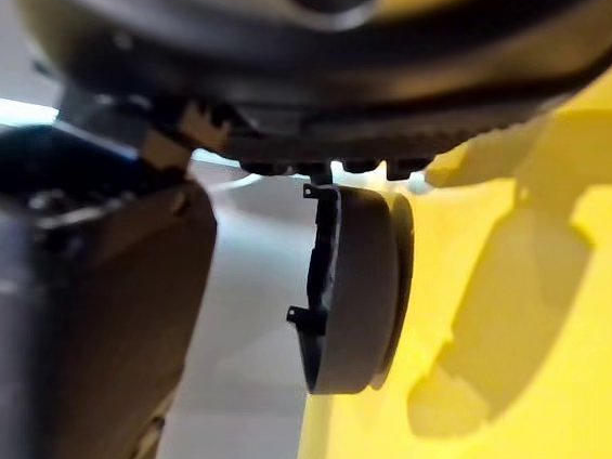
how much deeper in the frame is the spot at (370, 409) than the spot at (402, 161)
a: 3cm
b: 5cm
c: 15cm
d: 9cm
d
What depth does the camera see the spot at (362, 213) at?
a: 18cm
b: 30cm
a
farther from camera: the spot at (493, 357) or the spot at (598, 336)?
a: the spot at (598, 336)
b: the spot at (493, 357)
b
depth from camera for the spot at (206, 251)
a: 13cm
b: 6cm
c: 3cm
b
I want to know how far the spot at (493, 357) is from the spot at (402, 161).
a: 15cm
b: 32cm
c: 3cm
d: 7cm
d
From this vantage point, how far off is the spot at (284, 149)?
a: 36cm
b: 7cm
c: 16cm
d: 3cm
b
Tell me the distance between the spot at (362, 213) and the spot at (598, 336).
a: 5cm
b: 11cm
c: 3cm
b
What's the spatial distance between the spot at (284, 149) and the spot at (370, 409)?
a: 5cm
b: 18cm
c: 9cm
d: 35cm
b
